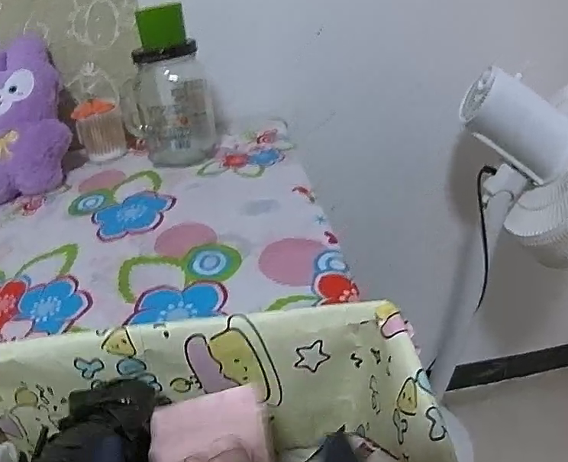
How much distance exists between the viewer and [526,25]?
62.9 centimetres

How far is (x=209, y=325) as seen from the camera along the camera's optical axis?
165 mm

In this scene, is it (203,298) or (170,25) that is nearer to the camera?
(203,298)

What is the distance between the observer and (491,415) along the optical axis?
1.039 metres

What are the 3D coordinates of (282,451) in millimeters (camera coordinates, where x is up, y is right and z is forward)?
(-98, 1, 194)

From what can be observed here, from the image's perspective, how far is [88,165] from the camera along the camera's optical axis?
1.878ft

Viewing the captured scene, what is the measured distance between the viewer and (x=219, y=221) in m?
0.421

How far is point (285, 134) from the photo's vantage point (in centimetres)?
59.7

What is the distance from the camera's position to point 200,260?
0.371 meters

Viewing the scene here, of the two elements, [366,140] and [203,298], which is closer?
[203,298]

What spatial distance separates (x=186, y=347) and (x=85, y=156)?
19.71 inches

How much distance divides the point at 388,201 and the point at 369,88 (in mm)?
194

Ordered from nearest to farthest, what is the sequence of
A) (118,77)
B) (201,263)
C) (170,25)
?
(201,263), (170,25), (118,77)

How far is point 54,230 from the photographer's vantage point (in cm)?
43.4

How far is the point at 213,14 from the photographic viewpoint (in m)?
0.580

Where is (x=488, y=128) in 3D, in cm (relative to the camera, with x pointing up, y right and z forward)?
(13.8, 25.9, 54.8)

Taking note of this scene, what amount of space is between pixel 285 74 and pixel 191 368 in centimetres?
54.4

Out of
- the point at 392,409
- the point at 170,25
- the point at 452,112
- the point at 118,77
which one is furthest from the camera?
the point at 452,112

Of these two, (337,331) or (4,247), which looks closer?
(337,331)

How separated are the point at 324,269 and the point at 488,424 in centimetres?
92.9

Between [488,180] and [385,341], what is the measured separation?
510mm

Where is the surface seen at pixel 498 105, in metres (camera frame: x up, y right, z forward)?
(0.163, 0.263, 0.522)

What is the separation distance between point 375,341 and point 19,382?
0.470 ft
